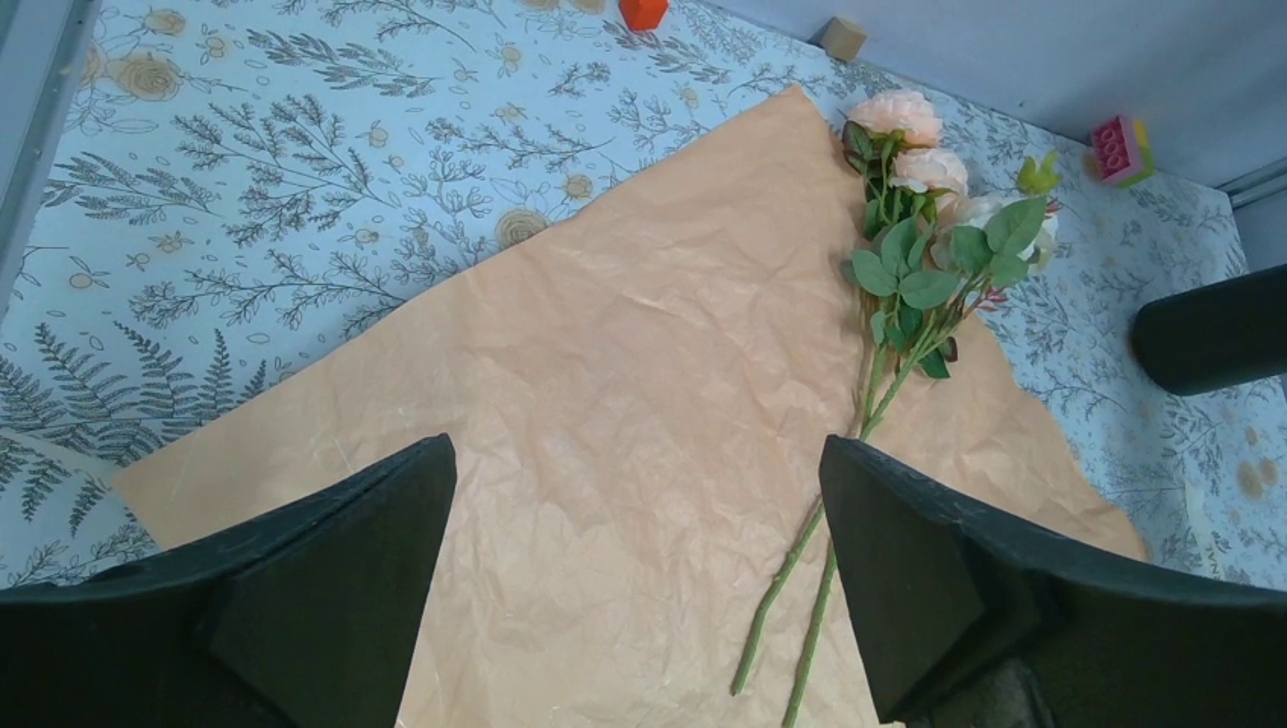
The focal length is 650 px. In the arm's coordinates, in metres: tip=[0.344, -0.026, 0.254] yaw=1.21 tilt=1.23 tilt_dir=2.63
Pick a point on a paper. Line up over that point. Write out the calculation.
Paper: at (627, 363)
Spot straight below the gripper: (480, 532)
Gap right in the image ≈ 0.084 m
Gap up in the image ≈ 0.109 m
Image right, in the arm's axes = (cos(yaw), sin(yaw)) = (cos(1.21), sin(1.21)) = (0.353, 0.936)
Image up, in the arm's axes = (-sin(yaw), cos(yaw)) = (-0.936, 0.353)
Move = gap right × image right + gap up × image up = 0.084 × (0.353, 0.936) + 0.109 × (-0.936, 0.353) = (-0.072, 0.117) m
New position = tip + move = (0.344, -0.026) + (-0.072, 0.117) = (0.272, 0.091) m
Distance to move = √((-0.072)² + 0.117²) = 0.137 m
Lined up to begin with (within 0.02 m)? 0.137 ≥ 0.02, so no
